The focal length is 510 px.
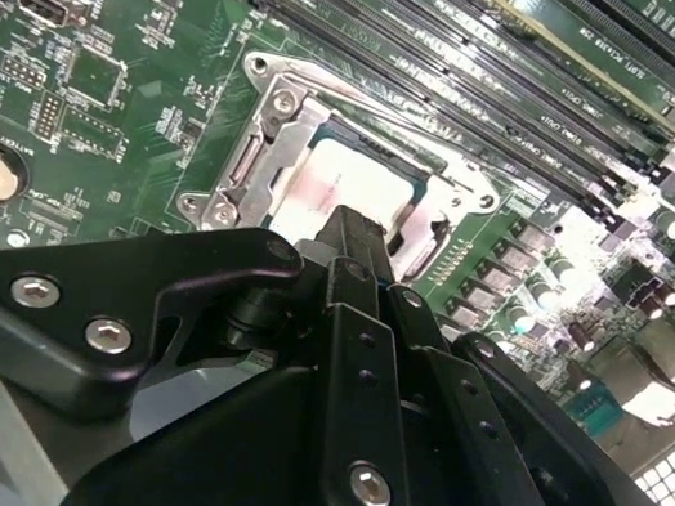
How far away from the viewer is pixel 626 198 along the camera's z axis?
17.8 cm

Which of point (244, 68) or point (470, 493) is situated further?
point (244, 68)

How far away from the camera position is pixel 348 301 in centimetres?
10.7

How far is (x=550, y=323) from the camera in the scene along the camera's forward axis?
0.22m

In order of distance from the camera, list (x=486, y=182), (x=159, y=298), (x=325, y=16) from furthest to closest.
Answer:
1. (x=486, y=182)
2. (x=325, y=16)
3. (x=159, y=298)

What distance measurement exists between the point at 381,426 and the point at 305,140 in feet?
0.39

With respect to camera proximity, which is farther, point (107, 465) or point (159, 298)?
point (159, 298)

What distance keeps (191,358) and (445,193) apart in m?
0.11

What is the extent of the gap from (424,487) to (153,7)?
15.5 cm

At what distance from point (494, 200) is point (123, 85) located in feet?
0.45

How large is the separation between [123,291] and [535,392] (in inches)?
3.43

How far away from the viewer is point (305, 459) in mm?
68

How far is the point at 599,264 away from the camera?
209 mm

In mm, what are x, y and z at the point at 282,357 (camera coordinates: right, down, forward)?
(-12, 23, 112)

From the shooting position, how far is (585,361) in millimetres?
232

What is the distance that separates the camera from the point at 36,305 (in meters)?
0.07

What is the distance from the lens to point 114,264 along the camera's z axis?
8.1 cm

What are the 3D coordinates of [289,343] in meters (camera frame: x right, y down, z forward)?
(-0.011, 0.020, 0.113)

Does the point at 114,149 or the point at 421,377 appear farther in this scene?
the point at 114,149

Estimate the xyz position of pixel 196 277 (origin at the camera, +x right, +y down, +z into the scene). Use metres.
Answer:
(-0.025, 0.004, 0.089)

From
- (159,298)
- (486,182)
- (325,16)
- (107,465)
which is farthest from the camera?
(486,182)

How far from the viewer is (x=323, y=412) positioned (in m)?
0.07

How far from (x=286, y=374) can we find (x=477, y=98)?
126 mm
